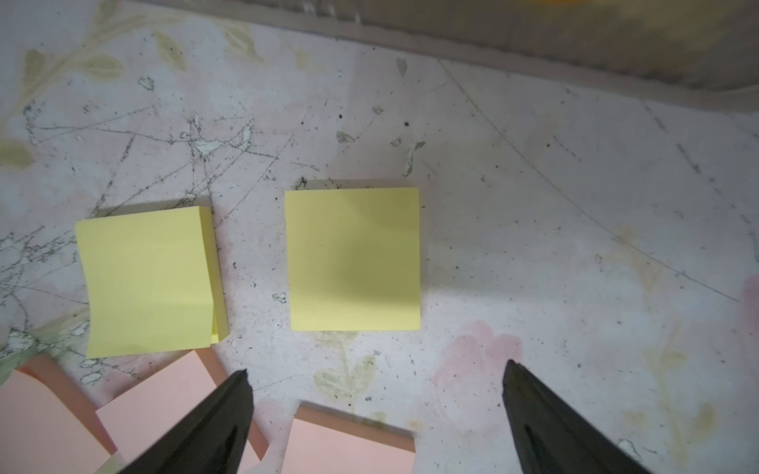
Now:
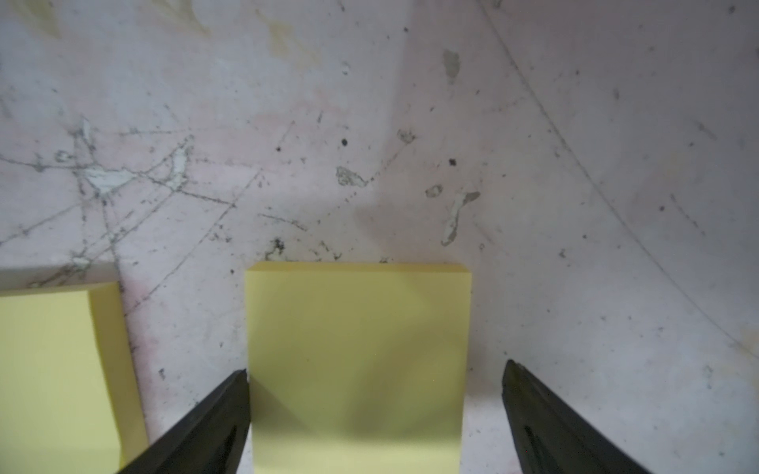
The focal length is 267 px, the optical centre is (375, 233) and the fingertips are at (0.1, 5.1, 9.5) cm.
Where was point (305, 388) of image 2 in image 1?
[319, 265]
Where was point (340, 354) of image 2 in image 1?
[340, 239]
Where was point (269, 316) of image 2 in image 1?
[299, 217]
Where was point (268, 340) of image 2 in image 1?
[297, 235]
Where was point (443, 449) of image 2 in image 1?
[409, 310]
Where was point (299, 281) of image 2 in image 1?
[316, 195]
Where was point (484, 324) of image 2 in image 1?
[434, 228]
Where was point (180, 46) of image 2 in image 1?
[247, 69]
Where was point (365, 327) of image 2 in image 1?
[355, 222]
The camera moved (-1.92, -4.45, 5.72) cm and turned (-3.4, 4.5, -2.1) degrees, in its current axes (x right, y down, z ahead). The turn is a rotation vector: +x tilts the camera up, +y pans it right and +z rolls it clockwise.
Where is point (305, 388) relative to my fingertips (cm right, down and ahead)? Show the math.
Match in image 1: (319, 265)
Lens distortion: small
Corrected for the turn = (319, 265) rotated by (3.4, -4.5, 2.1) degrees = (296, 247)
Shift in y = 247 − 388 = -141 px
Pixels from centre = 247 − 233 = 14 px
Depth = (focal length × move down − pixels from centre × move ahead) ÷ shift = (267 × (-4.45) − 14 × 5.72) ÷ (-141) = (-1188.15 − 80.08) ÷ (-141) = -1268.23 ÷ (-141) = 9.0 cm
Right of the camera ≈ -2.4 cm
Down from the camera ≈ 4.9 cm
Offset = (right, down, depth) − fingertips = (-2.4, 4.9, 9.0) − (0.1, 5.1, 9.5) = (-2.5, -0.2, -0.5) cm
Would the fingertips close on that exact spot? maybe
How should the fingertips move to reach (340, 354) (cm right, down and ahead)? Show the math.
Match in image 1: (340, 239)
Lens distortion: small
Corrected for the turn = (340, 239) rotated by (3.4, -4.5, 2.1) degrees = (318, 221)
Shift in y = 221 − 354 = -133 px
Pixels from centre = 221 − 233 = -12 px
Depth = (focal length × move down − pixels from centre × move ahead) ÷ shift = (267 × (-4.45) − (-12) × 5.72) ÷ (-133) = (-1188.15 − (-68.64)) ÷ (-133) = -1119.51 ÷ (-133) = 8.4 cm
Right of the camera ≈ -1.1 cm
Down from the camera ≈ 3.6 cm
Offset = (right, down, depth) − fingertips = (-1.1, 3.6, 8.4) − (0.1, 5.1, 9.5) = (-1.2, -1.5, -1.1) cm
Would the fingertips close on that exact spot? no
